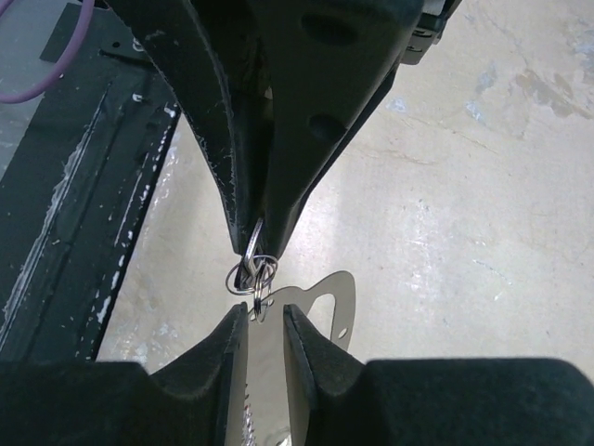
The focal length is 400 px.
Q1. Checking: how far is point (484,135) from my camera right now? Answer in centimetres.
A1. About 36.2 cm from the camera.

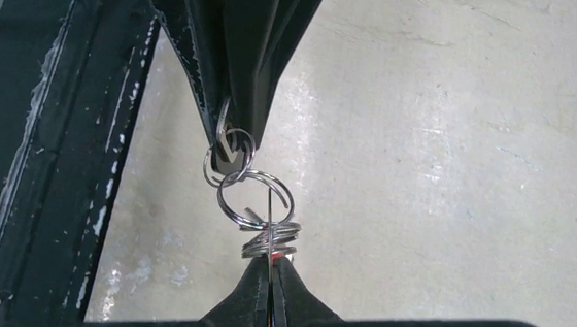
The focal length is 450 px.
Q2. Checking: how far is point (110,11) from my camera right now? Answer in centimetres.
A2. About 32.6 cm from the camera.

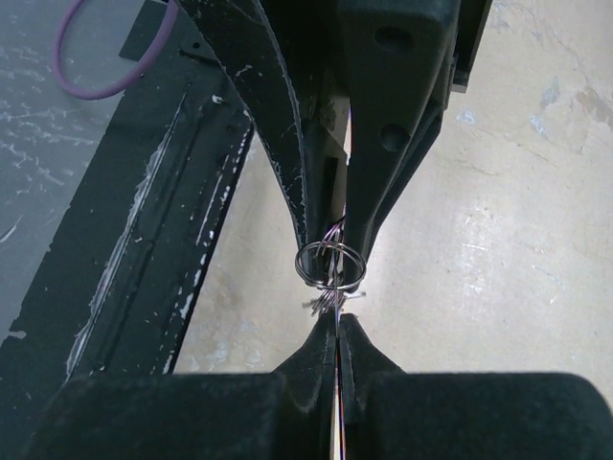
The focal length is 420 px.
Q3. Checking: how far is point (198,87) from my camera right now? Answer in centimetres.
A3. About 37.0 cm from the camera.

